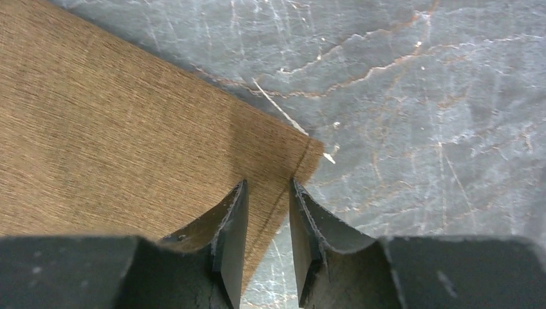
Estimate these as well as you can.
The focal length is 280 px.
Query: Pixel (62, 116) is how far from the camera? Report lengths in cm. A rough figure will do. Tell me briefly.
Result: 13 cm or so.
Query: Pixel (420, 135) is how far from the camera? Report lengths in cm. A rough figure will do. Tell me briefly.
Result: 18 cm or so.
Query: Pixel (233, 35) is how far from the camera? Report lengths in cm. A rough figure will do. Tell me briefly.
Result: 14 cm or so.
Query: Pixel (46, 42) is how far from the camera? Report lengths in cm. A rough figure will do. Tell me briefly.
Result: 13 cm or so.
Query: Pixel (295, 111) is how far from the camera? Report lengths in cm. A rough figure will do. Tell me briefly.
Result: 16 cm or so.
